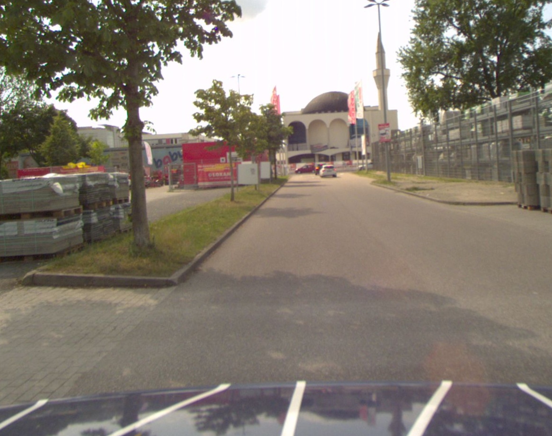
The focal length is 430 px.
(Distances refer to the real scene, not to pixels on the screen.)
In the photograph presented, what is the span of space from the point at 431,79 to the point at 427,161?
1472 centimetres

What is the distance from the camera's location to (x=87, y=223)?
8.52m

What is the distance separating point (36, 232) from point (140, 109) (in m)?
2.57

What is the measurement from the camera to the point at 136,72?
6.77m

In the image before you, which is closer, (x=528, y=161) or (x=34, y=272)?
(x=34, y=272)

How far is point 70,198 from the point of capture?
314 inches

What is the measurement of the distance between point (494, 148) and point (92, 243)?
20584mm

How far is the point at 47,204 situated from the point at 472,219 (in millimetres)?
10040

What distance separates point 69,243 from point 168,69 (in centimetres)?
358

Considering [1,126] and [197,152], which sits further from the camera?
[1,126]

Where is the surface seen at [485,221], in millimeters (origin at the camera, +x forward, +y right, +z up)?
(11046, 5534, -61)

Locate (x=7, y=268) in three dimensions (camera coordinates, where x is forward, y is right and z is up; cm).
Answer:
(783, -455, -80)

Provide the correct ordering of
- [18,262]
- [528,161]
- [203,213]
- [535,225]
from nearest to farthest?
[18,262] < [535,225] < [528,161] < [203,213]

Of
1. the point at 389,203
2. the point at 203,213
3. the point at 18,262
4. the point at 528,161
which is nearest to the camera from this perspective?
the point at 18,262

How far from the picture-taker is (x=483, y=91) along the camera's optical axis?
131 ft

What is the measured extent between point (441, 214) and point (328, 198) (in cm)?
802

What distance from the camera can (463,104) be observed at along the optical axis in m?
49.2

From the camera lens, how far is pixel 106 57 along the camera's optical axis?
6363 millimetres

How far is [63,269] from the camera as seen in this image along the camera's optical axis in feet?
22.6

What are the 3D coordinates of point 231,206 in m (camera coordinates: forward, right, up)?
(15.92, -1.57, 0.47)

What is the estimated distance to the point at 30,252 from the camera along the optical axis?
7.31 m

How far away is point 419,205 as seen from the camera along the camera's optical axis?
1555 cm

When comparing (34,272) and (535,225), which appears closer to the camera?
(34,272)
